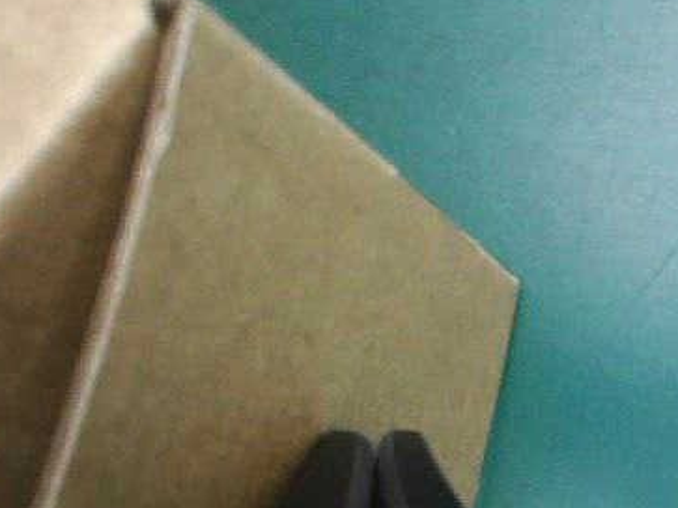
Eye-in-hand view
<question>How far is the spot at (159, 38) from where the picture was taken? (in centimetres)</question>
<answer>7.1 cm</answer>
<question>Find the depth of the spot at (673, 266). (in centimetres)</question>
<answer>23.4 cm</answer>
<question>At what distance from the camera does the spot at (677, 34) appear? (in centimetres)</question>
<answer>23.8 cm</answer>
<question>how far apart the spot at (368, 12) and the spot at (165, 193)
(in centimetres)</question>
<answer>20.0 cm</answer>
<question>Let me know the depth of the spot at (497, 58). (in centimetres)</question>
<answer>25.3 cm</answer>
<question>From this vantage point, how far off is the spot at (165, 193)? (in centimetres)</question>
<answer>7.9 cm</answer>
